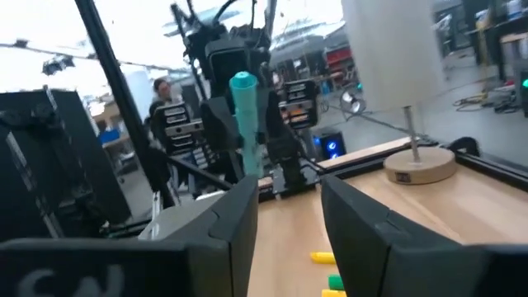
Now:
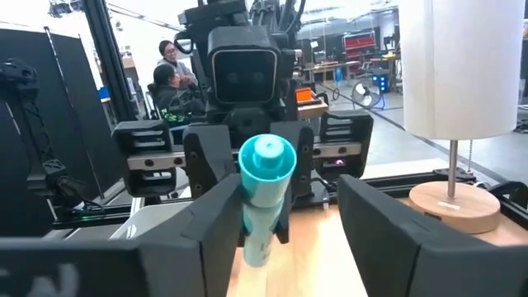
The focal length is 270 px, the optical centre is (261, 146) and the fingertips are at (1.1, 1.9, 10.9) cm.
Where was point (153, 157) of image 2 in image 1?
[181, 125]
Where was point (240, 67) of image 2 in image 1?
[227, 61]
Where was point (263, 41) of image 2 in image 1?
[239, 44]
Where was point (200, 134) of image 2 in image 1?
[210, 103]
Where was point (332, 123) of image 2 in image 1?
[293, 90]
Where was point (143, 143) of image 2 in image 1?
[172, 120]
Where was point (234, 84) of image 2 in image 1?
[225, 72]
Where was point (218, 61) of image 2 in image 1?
[213, 60]
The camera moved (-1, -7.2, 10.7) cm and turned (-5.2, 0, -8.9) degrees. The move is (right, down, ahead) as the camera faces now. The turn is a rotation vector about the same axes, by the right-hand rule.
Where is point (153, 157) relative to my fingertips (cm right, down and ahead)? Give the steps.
In image 1: (181, 125)
Lens distortion: small
Corrected for the turn = (181, 125) rotated by (5.2, 0, 8.9) degrees = (186, 88)
Parallax in y = 88 - 157 = -69 px
Pixels from centre = 88 - 146 = -58 px
Depth = (focal length * move down - pixels from centre * move ahead) / parallax = (270 * (-7.2) - (-58) * 10.7) / (-69) = (-1944 - (-620.6)) / (-69) = -1323.4 / (-69) = 19.2 cm
Right of the camera = (x - centre x) * depth / focal length = (153 - 261) * 19.2 / 270 = -7.7 cm
Down from the camera = (y - centre y) * depth / focal length = (157 - 146) * 19.2 / 270 = 0.8 cm
From the fingertips = (right, down, depth) - fingertips = (-7.7, 0.8, 19.2) - (1.1, 1.9, 10.9) = (-8.8, -1.1, 8.3) cm
Between the fingers? no
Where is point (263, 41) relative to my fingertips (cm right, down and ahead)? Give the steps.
In image 1: (239, 44)
Lens distortion: small
Corrected for the turn = (239, 44) rotated by (5.2, 0, 8.9) degrees = (257, 13)
Parallax in y = 13 - 41 = -28 px
Pixels from centre = 13 - 146 = -133 px
Depth = (focal length * move down - pixels from centre * move ahead) / parallax = (270 * (-7.2) - (-133) * 10.7) / (-28) = (-1944 - (-1423.1)) / (-28) = -520.9 / (-28) = 18.6 cm
Right of the camera = (x - centre x) * depth / focal length = (263 - 261) * 18.6 / 270 = 0.1 cm
Down from the camera = (y - centre y) * depth / focal length = (41 - 146) * 18.6 / 270 = -7.2 cm
From the fingertips = (right, down, depth) - fingertips = (0.1, -7.2, 18.6) - (1.1, 1.9, 10.9) = (-1.0, -9.1, 7.7) cm
Between the fingers? no
